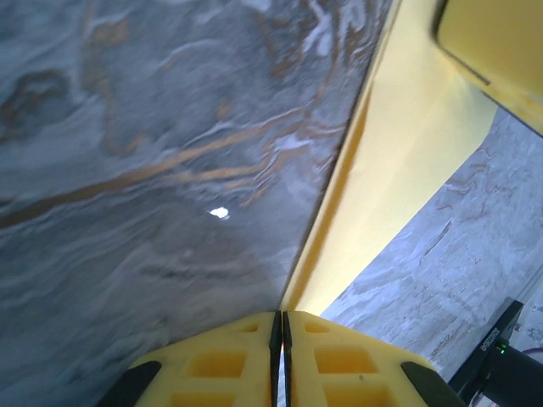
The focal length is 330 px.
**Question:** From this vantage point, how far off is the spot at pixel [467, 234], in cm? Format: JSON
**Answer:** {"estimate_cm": 18.6}

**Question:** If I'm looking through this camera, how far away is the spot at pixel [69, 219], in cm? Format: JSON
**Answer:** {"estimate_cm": 5.0}

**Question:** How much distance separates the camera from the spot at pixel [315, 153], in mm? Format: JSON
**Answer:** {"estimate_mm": 80}

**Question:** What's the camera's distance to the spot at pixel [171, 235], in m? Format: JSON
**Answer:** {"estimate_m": 0.062}

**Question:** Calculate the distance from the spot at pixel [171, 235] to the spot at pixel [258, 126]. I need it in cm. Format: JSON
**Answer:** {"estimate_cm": 2.7}

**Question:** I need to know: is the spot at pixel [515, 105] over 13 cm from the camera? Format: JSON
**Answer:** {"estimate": false}

